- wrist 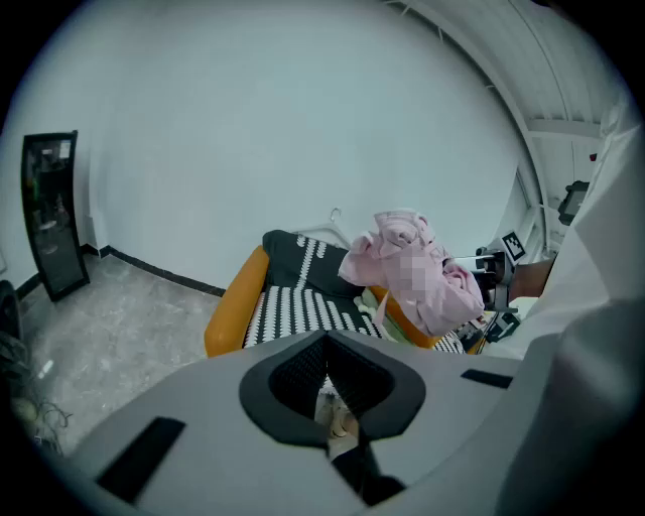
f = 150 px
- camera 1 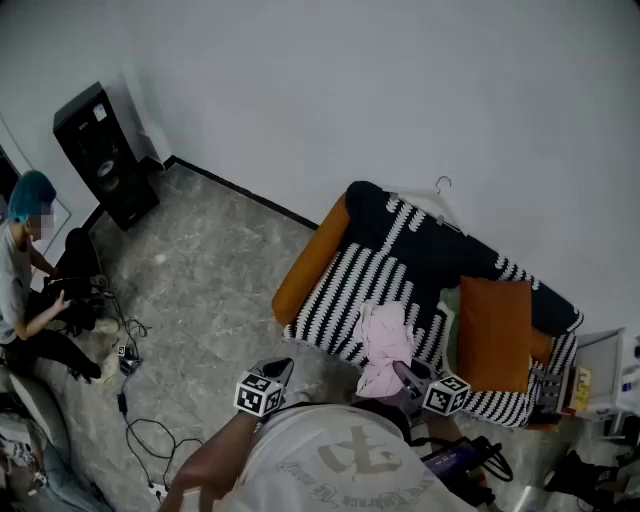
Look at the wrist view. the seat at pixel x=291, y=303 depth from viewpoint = 0.760 m
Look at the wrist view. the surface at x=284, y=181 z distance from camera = 0.763 m
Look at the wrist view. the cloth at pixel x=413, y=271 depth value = 0.230 m
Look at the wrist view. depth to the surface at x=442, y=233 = 1.090 m
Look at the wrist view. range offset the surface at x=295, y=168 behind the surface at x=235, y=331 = 0.381 m
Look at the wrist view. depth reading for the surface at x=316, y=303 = 0.825 m
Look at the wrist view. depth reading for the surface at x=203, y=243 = 0.806 m
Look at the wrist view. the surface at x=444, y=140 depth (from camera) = 0.765 m
